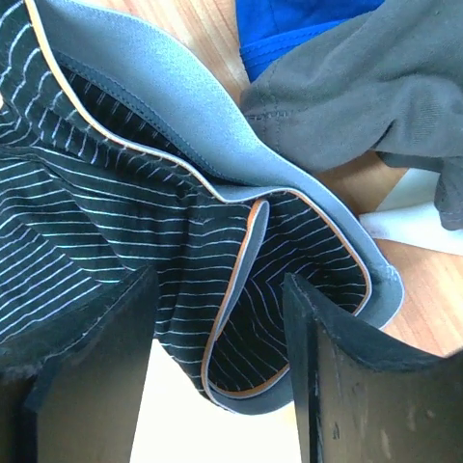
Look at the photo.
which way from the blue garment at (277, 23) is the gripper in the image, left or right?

Left

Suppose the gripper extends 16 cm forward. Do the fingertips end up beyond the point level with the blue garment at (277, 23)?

Yes

